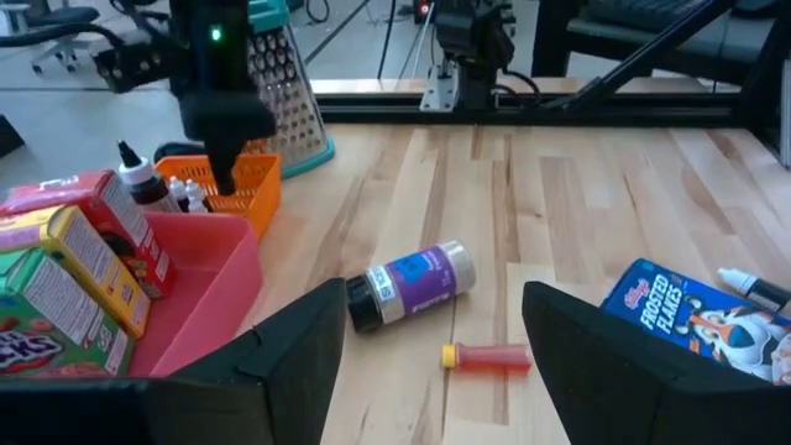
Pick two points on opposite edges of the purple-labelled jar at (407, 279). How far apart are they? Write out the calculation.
True size ≈ 4.5 cm
Opposite edges: (399, 259), (419, 311)
Size in the image = √((419 − 399)² + (311 − 259)²) = 56 px
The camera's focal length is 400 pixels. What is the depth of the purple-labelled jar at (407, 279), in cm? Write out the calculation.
Distance from the camera = focal length × true size ÷ size in the image = 400 × 4.5 ÷ 56 = 32.1 cm
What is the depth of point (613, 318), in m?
0.082
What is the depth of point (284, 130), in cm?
51.0
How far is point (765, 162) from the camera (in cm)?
47.4
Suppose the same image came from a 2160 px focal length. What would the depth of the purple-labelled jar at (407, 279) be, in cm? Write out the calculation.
Distance from the camera = focal length × true size ÷ size in the image = 2160 × 4.5 ÷ 56 = 173.6 cm
